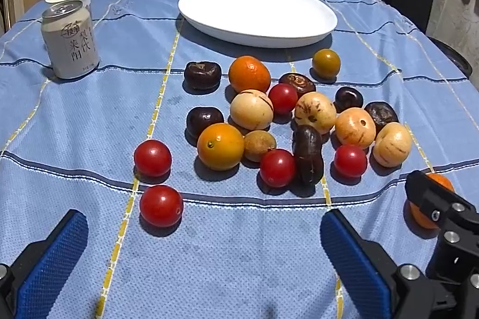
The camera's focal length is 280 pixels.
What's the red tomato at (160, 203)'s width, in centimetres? Something like 3.0 centimetres.
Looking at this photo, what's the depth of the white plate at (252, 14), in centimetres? Looks like 45.7 centimetres.
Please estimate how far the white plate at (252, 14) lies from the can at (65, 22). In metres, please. Straight line: 0.311 metres.
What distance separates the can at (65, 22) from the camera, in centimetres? About 28.1 centimetres from the camera.
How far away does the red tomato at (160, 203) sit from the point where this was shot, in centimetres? Around 18.5 centimetres.
